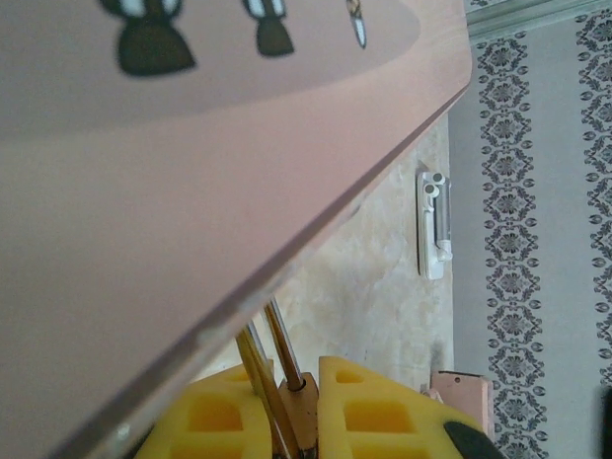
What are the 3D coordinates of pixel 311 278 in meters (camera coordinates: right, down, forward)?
(0.003, 0.026, 0.208)

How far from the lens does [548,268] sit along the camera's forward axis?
555mm

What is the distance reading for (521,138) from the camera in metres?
0.596

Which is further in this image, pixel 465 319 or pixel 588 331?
pixel 465 319

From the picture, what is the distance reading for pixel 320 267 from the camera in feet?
0.713

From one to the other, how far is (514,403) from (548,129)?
0.401 m

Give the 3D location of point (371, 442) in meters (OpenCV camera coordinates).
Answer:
(0.010, 0.032, 0.058)

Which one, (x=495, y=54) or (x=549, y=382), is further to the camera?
(x=495, y=54)

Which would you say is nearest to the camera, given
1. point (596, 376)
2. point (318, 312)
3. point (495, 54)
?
point (318, 312)

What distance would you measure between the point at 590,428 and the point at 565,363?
0.082 meters

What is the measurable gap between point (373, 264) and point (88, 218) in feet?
0.831

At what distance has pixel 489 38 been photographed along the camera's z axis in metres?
0.637

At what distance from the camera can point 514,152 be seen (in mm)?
598

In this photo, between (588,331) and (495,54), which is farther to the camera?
(495,54)

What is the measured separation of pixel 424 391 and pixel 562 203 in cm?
35.8

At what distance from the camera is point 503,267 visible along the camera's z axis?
1.911 ft

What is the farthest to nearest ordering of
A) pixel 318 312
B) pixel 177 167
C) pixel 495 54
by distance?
pixel 495 54, pixel 318 312, pixel 177 167

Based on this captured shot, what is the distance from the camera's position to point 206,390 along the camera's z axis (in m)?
0.072

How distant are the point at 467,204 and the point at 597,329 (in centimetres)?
23.9

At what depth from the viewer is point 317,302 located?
0.213 m

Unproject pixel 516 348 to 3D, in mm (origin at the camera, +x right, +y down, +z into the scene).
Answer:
(303, 172, 559)

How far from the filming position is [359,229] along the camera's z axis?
0.269 m
